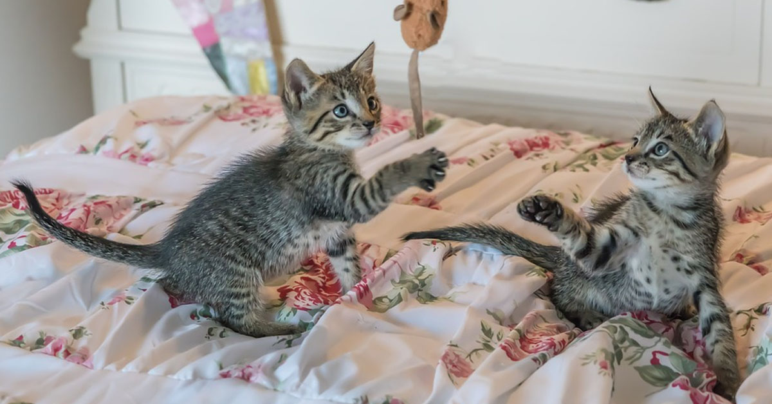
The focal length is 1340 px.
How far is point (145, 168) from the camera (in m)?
1.104
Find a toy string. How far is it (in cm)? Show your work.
Position in the image: (415, 94)
Edges: (413, 50), (419, 138)
Apparent span = √((419 - 413)² + (138 - 50)²) = 88 px
Physical span ≈ 7.5 cm
Depth = focal length × physical span / apparent span = 1340 × 7.5 / 88 = 114.2 cm
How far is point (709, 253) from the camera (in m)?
0.841
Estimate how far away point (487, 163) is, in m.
1.091
